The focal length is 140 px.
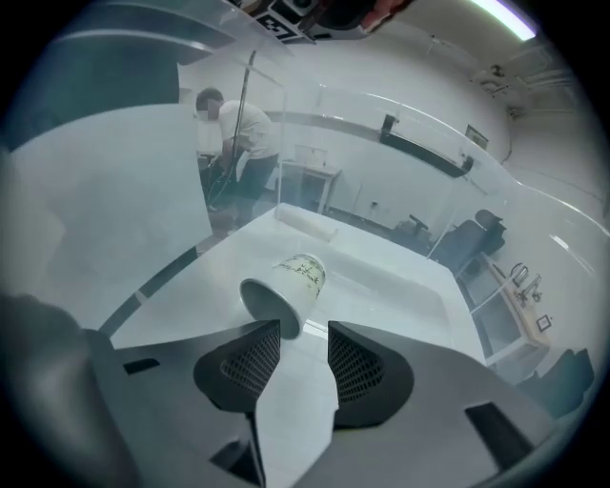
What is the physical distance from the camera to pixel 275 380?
30.9 cm

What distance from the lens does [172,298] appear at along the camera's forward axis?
418mm
